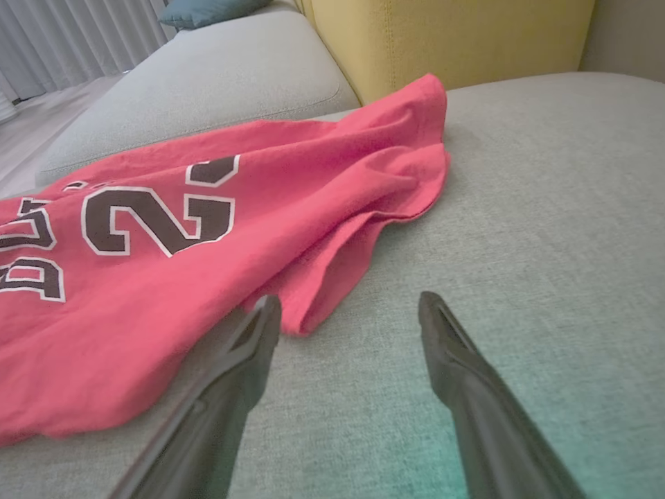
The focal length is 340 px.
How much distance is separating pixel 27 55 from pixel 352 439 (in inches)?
172.38

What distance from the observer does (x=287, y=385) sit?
0.438ft

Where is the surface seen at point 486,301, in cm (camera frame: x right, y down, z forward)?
(6.8, 2.3, 14.6)

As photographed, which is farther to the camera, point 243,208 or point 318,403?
point 243,208

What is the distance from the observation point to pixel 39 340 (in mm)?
150

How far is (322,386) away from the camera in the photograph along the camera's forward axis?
131mm

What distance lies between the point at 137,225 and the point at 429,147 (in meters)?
0.178

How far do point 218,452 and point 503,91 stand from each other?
1.286ft

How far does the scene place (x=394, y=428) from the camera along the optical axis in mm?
116

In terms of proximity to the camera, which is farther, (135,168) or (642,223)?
(135,168)

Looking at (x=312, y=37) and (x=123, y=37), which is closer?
(x=312, y=37)

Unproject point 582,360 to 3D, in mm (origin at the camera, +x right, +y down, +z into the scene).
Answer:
(95, 42, 121)

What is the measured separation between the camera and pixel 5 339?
0.158 m

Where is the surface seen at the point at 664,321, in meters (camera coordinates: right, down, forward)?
(0.133, 0.028, 0.126)

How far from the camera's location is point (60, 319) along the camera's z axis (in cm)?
16.0

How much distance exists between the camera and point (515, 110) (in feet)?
0.950

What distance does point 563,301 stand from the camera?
0.140 meters

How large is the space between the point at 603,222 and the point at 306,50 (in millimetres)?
730

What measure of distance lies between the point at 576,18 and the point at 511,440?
1.931 feet

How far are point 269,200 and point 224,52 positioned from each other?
75.6cm

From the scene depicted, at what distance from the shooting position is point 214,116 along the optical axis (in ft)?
1.775

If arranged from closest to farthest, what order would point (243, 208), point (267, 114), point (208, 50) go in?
point (243, 208)
point (267, 114)
point (208, 50)

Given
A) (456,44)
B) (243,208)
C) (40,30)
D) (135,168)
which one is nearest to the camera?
(243,208)
